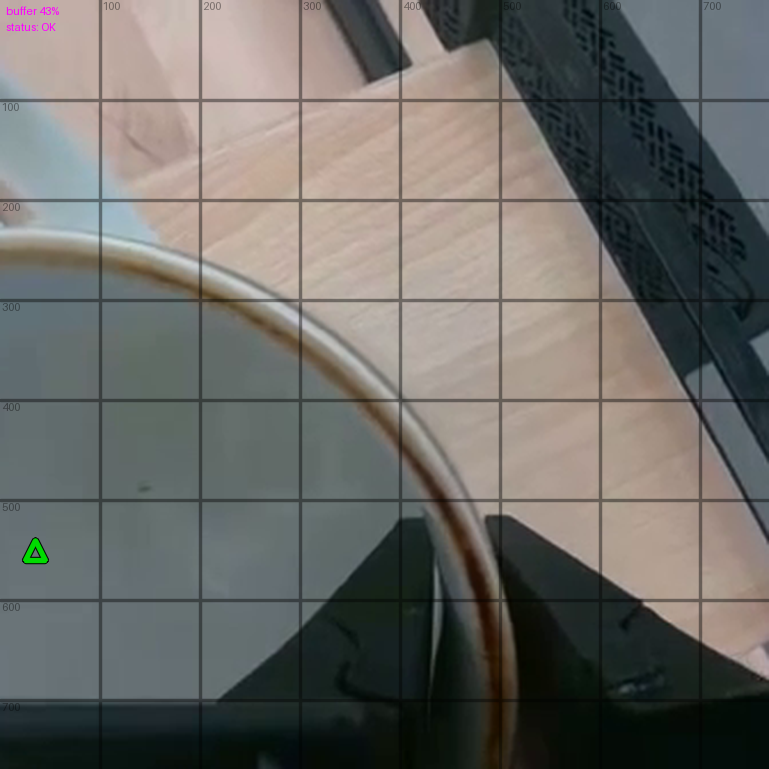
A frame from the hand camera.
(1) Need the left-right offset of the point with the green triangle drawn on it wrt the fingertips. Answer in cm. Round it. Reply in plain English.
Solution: For the point with the green triangle drawn on it: 6 centimeters left.
